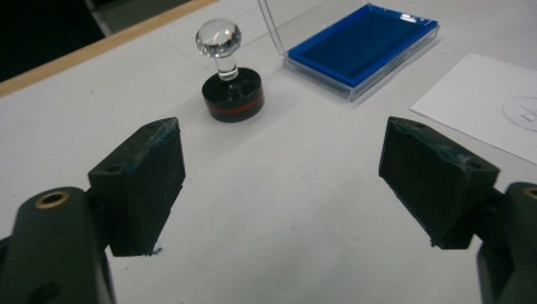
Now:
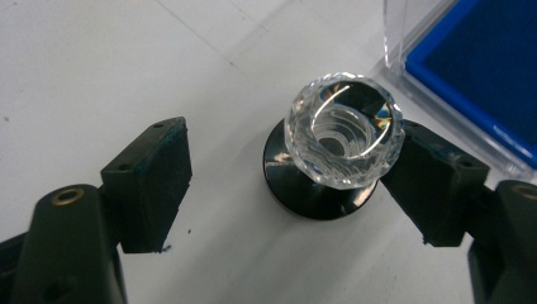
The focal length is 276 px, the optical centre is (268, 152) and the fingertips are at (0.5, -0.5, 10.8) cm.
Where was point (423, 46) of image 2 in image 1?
[301, 49]
